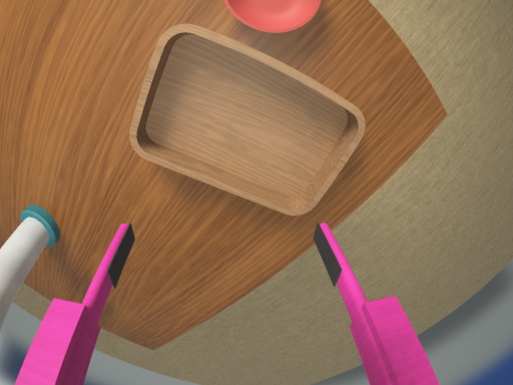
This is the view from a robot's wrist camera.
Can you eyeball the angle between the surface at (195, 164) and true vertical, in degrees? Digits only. 1
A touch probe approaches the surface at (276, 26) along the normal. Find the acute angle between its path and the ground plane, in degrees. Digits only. 37
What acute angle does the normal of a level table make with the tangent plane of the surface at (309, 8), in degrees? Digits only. 36
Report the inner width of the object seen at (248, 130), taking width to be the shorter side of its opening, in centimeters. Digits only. 13.3
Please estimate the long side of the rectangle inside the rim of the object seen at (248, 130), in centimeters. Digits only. 21.3
